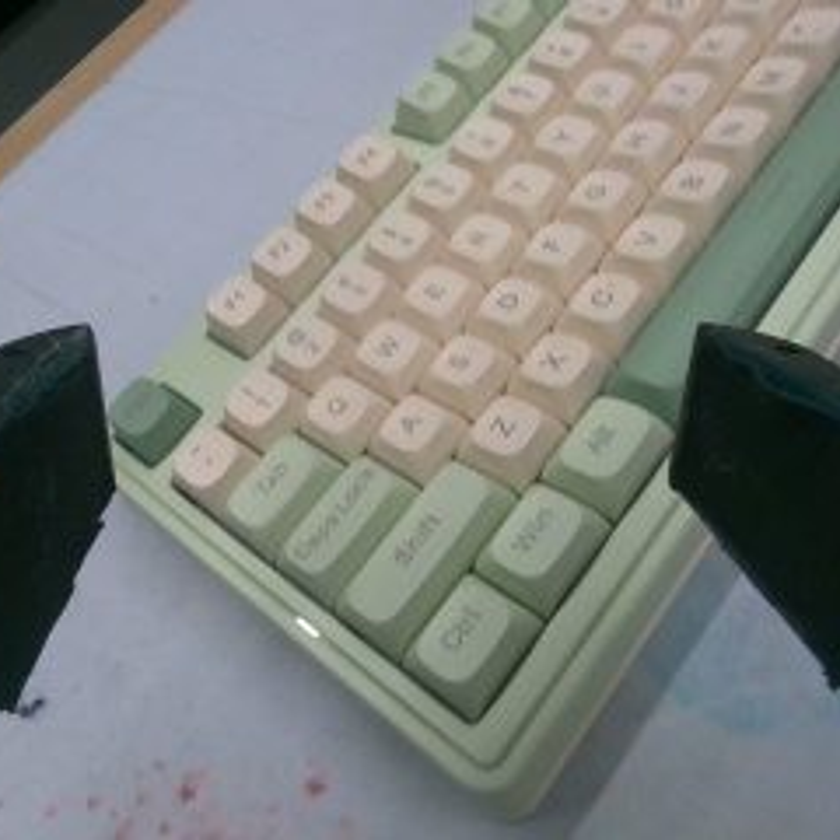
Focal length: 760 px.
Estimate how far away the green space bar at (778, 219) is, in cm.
16.1
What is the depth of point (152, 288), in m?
0.288
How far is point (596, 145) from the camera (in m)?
0.196
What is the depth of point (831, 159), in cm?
16.6
